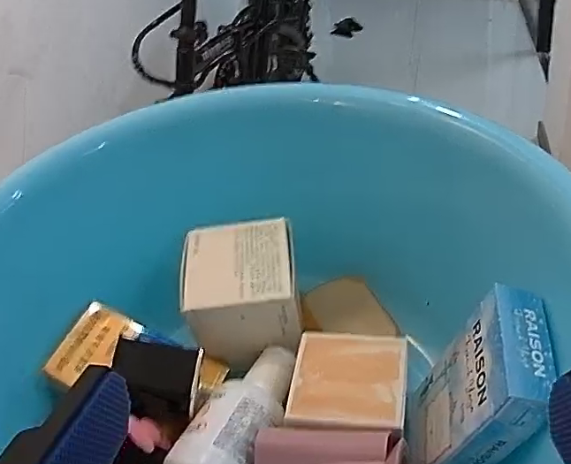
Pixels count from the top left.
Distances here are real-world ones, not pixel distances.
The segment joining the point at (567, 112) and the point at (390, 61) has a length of 3.6 feet.
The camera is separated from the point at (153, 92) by 5.6 feet.
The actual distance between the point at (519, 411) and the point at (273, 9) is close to 5.4 feet.
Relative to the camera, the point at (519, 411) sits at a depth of 0.5 feet.
